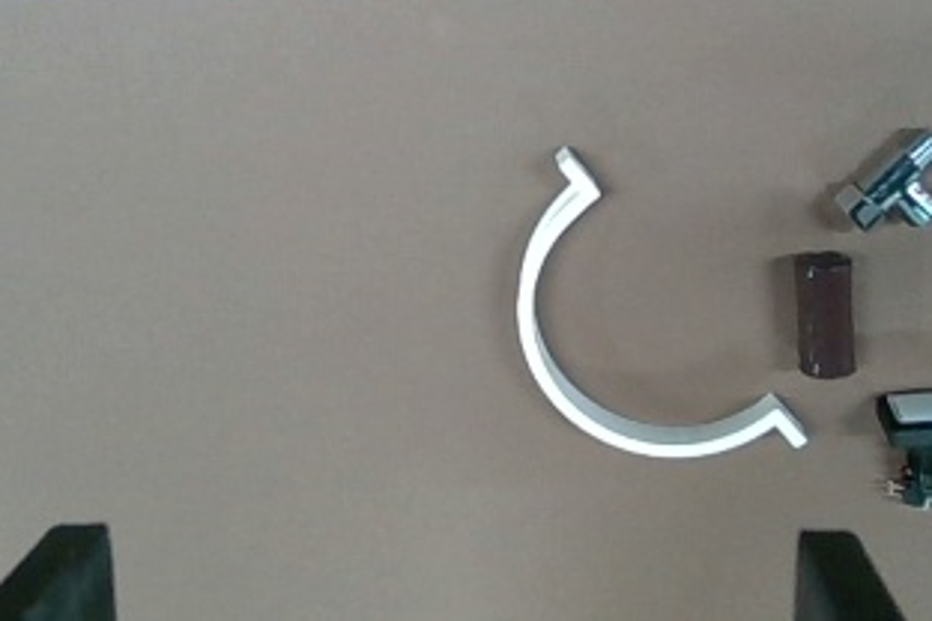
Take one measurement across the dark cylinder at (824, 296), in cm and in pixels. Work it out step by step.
Physical size ~ 6.5 cm
Endpoints: (822, 251), (828, 377)
Size in the image = sqrt((828 - 822)**2 + (377 - 251)**2) = 126 px
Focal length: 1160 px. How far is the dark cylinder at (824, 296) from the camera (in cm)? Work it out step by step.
Depth = focal length * physical size / size in the image = 1160 * 6.5 / 126 = 59.8 cm
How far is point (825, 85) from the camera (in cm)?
59.1
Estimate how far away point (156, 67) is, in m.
0.601
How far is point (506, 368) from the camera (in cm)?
62.7
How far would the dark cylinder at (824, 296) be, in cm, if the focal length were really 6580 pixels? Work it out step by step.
Depth = focal length * physical size / size in the image = 6580 * 6.5 / 126 = 339.4 cm
